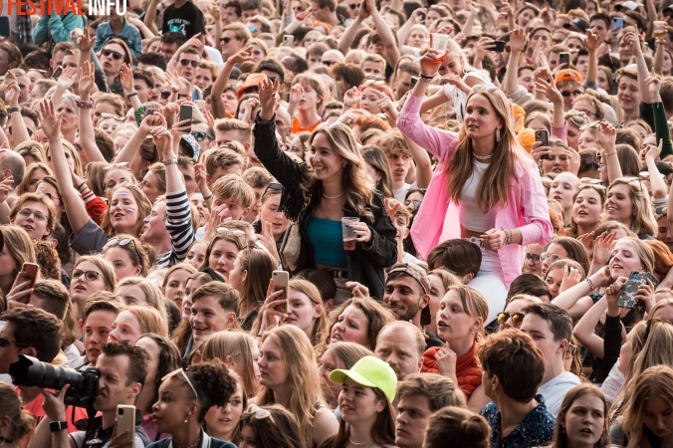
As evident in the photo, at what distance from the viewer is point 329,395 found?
41.4 feet

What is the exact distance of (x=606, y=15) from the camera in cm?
3089

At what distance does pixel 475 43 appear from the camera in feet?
90.8

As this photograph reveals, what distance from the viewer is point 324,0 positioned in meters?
32.3

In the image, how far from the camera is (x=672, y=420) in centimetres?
1106

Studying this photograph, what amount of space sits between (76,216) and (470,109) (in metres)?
3.17

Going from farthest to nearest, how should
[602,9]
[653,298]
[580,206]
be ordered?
[602,9] > [580,206] > [653,298]

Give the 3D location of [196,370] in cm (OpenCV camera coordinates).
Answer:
(-58, 61, 1069)

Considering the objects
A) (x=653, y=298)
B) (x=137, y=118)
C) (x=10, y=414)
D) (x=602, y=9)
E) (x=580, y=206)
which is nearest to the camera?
(x=10, y=414)

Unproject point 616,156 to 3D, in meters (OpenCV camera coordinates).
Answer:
(2.08, -0.50, 19.24)

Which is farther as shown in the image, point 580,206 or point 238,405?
point 580,206

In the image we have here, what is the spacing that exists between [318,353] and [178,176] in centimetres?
350

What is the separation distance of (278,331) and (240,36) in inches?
649

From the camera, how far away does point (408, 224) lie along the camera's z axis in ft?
57.3

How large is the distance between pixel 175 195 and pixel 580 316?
3.04m

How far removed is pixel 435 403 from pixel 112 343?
1.72 metres

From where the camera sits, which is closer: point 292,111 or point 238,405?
point 238,405

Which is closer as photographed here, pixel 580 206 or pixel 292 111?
pixel 580 206

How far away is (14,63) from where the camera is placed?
27911 millimetres

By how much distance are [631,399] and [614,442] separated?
228mm

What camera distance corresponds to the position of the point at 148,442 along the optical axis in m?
11.1

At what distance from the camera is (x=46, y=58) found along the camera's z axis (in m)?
28.3

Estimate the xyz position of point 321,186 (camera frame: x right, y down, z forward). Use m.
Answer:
(-0.09, -0.21, 14.52)
